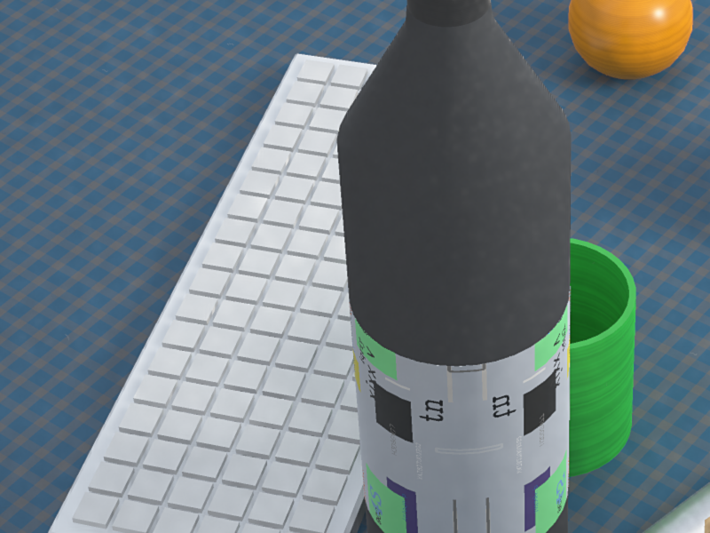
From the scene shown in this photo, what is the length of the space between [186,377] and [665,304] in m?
0.236

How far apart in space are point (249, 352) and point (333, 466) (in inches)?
3.36

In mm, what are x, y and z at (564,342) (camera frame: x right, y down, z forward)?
(83, 30, 936)

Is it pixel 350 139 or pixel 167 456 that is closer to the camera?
pixel 350 139

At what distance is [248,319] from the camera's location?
1.133 m

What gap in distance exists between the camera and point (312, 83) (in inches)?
49.96

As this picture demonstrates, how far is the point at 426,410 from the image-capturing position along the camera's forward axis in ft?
3.042

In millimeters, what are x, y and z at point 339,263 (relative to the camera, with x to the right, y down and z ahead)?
(-8, -2, 1159)

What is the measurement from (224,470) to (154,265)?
161mm

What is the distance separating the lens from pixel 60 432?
1.108 meters

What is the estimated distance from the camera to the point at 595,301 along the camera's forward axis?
1.081 meters

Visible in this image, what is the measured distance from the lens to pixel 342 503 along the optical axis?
1.047 m

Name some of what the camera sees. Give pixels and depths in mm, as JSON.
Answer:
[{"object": "keyboard", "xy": [248, 352], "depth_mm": 1117}]

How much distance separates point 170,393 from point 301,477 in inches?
3.28

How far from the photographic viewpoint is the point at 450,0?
2.710 feet

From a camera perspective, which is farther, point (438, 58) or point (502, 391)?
point (502, 391)

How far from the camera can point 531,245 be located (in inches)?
34.54

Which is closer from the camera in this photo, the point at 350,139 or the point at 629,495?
the point at 350,139
